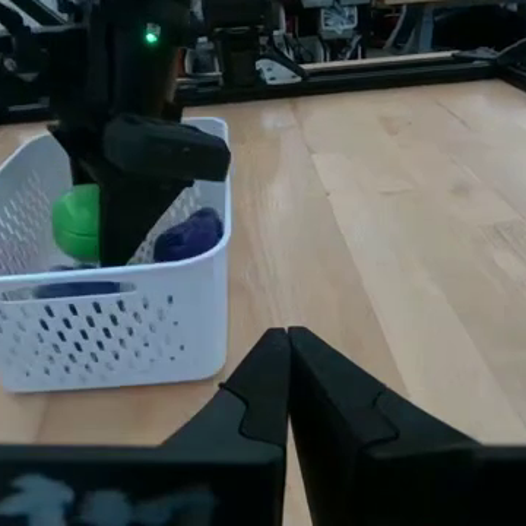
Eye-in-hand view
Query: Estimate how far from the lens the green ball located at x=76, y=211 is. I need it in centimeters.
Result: 27.8 cm
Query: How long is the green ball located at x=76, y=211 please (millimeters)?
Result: 44 mm
